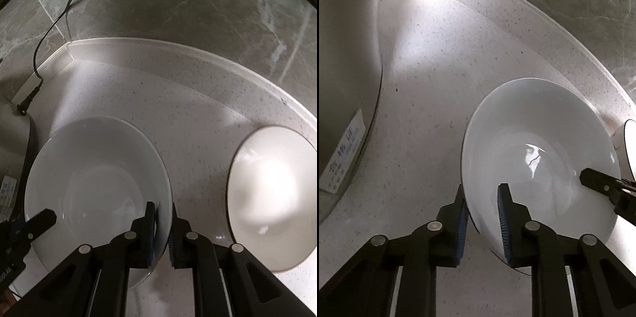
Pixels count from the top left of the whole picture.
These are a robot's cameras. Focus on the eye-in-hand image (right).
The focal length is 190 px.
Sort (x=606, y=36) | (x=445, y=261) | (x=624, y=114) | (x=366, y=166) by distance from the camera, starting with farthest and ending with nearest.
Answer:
(x=624, y=114) → (x=606, y=36) → (x=366, y=166) → (x=445, y=261)

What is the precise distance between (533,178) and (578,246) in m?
0.111

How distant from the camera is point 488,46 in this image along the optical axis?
239mm

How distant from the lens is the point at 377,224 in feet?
0.444

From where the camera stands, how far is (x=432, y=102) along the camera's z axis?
0.614ft

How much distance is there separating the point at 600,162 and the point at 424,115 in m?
0.186

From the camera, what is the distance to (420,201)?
15.5cm

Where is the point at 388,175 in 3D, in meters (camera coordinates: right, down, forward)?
(-0.078, 0.016, 0.152)

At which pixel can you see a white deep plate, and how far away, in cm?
(537, 136), 17.6 cm

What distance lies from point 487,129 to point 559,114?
0.266ft

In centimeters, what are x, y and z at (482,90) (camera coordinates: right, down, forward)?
(0.6, -8.0, 21.2)

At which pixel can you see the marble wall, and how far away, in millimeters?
(610, 8), 149 millimeters

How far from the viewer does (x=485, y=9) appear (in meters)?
0.249

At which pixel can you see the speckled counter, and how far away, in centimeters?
(428, 99), 18.6 centimeters

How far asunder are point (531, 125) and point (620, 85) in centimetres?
21.7

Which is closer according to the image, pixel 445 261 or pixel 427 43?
pixel 445 261

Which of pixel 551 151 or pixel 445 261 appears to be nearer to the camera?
pixel 445 261

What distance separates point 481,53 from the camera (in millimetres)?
230

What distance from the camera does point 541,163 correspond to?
0.179 m

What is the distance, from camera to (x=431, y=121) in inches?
7.10
